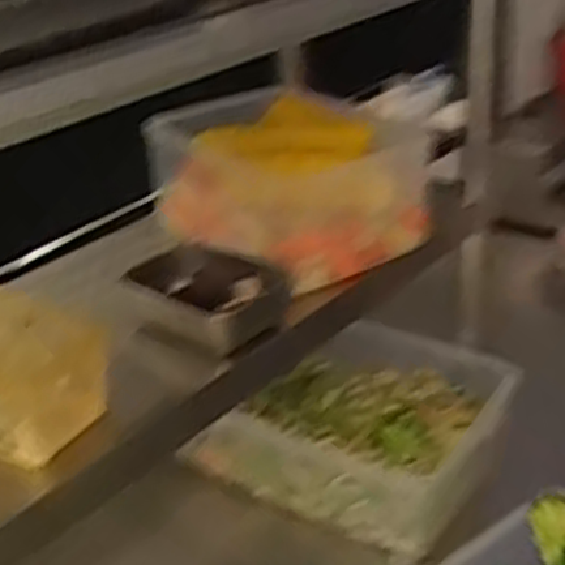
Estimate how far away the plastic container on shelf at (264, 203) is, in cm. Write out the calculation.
Edge pixels: (150, 179), (427, 179)
Physical size ≈ 28.1 cm
Size in the image = 427 - 150 = 277 px
Focal length ≈ 930 px
Distance = focal length × physical size / size in the image = 930 × 28.1 / 277 = 94.3 cm
